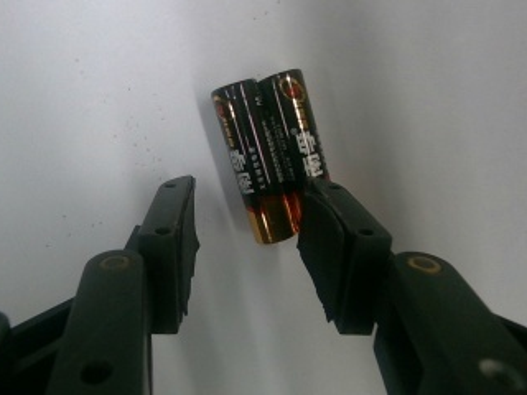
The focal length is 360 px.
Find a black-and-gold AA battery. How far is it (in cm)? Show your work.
Position in the image: (239, 101)
Endpoints: (232, 84), (280, 239)
Apparent span = sqrt((280 - 232)^2 + (239 - 84)^2) = 162 px
Real span: about 4.8 cm
Depth = focal length * real span / apparent span = 360 * 4.8 / 162 = 10.7 cm
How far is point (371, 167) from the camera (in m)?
0.123
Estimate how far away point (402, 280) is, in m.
0.064
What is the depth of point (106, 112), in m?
0.110
